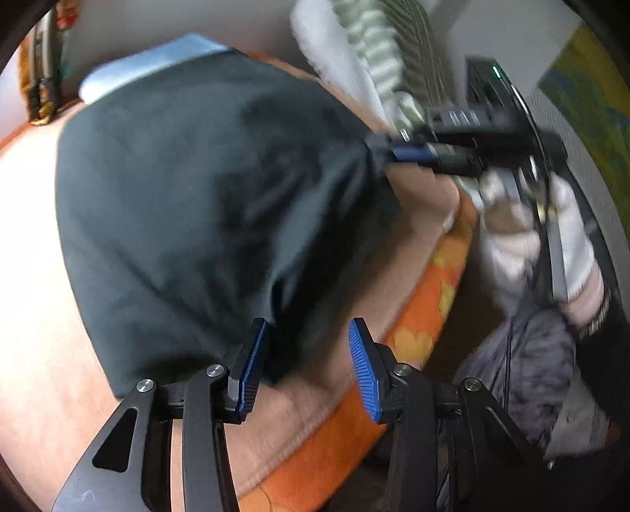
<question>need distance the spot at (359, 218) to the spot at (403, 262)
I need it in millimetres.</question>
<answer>70 millimetres</answer>
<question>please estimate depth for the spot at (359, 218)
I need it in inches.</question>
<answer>6.9 inches</answer>
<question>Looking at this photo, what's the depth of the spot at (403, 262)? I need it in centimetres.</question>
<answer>21.4 centimetres</answer>
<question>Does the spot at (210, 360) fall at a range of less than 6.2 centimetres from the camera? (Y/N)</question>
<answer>N</answer>
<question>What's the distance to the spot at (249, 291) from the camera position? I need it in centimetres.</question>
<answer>13.0 centimetres</answer>
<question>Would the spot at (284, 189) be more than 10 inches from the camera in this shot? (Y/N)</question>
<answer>N</answer>
